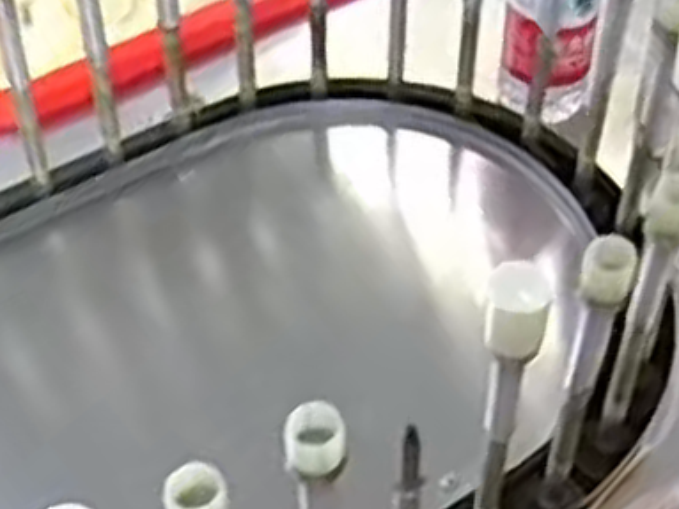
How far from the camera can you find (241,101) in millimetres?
892

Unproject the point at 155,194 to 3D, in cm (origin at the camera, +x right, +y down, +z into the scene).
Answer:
(-12.7, -4.1, 90.5)

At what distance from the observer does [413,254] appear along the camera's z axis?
1012 millimetres

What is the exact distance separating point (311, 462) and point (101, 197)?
0.43 metres

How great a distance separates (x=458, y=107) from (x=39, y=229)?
0.957 feet

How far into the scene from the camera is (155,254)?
94.4 centimetres

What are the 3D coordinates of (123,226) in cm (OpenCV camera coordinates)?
(-14.9, -1.9, 91.0)

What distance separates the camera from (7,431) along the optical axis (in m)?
0.95

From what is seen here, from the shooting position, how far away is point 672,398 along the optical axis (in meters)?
0.74

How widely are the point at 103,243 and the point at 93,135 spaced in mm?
94

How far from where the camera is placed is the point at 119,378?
99.5 cm

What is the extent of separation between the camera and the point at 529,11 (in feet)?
2.73

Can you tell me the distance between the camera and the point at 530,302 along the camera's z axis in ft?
1.70

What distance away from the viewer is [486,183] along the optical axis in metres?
0.96

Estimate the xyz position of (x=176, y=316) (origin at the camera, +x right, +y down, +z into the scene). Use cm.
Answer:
(-12.4, 4.7, 99.5)

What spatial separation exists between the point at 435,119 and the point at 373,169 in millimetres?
110

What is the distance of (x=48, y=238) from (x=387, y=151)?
252 mm

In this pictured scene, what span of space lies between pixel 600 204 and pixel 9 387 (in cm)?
43.3
